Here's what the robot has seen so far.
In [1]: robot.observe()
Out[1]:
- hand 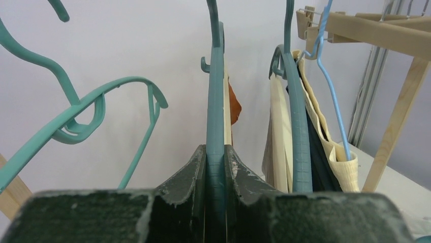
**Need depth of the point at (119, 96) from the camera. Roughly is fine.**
43 centimetres

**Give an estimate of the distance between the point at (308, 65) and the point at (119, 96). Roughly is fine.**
49 centimetres

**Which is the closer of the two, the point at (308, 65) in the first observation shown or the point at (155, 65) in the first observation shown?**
The point at (155, 65) in the first observation shown

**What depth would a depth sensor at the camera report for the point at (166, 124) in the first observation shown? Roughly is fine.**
50 centimetres

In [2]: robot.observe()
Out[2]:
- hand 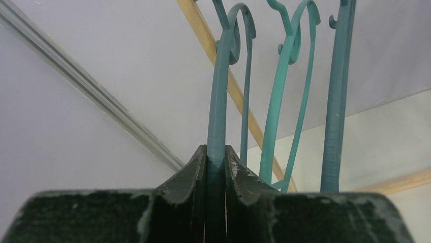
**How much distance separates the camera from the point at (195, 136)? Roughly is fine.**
72 centimetres

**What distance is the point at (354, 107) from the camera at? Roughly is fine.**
66 centimetres

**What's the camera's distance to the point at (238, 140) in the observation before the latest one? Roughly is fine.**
61 centimetres

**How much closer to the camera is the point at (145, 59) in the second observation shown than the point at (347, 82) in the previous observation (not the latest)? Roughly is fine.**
18 centimetres

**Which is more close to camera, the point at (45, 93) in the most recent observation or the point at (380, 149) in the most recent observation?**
The point at (45, 93) in the most recent observation

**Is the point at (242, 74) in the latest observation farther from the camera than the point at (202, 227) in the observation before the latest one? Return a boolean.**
True

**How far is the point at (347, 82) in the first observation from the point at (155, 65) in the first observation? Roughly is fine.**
60 centimetres

